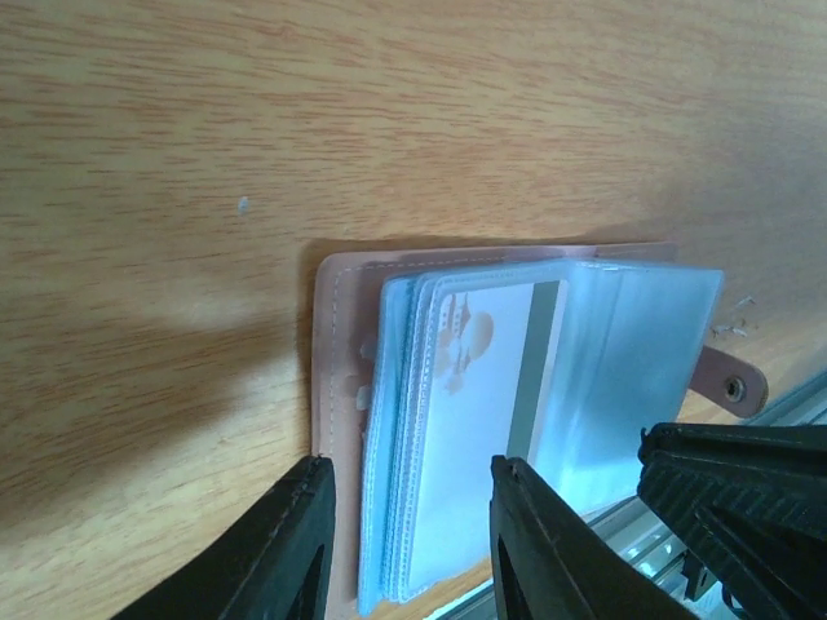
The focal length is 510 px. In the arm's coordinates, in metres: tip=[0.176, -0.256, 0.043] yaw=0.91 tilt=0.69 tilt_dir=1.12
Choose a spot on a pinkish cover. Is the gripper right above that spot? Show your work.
Pinkish cover: at (337, 388)
Spot straight below the gripper: (318, 407)
Gap right in the image ≈ 0.005 m
Gap up in the image ≈ 0.004 m
Image right, in the arm's axes = (cos(yaw), sin(yaw)) = (cos(0.91), sin(0.91)) = (0.614, 0.790)
Image up, in the arm's axes = (-sin(yaw), cos(yaw)) = (-0.790, 0.614)
Move = gap right × image right + gap up × image up = 0.005 × (0.614, 0.790) + 0.004 × (-0.790, 0.614) = (0.000, 0.006) m
New position = tip + move = (0.176, -0.256) + (0.000, 0.006) = (0.176, -0.250) m
Length of the move = √(0.000² + 0.006²) = 0.006 m
Lined up (within 0.02 m)? 0.006 < 0.02, so yes
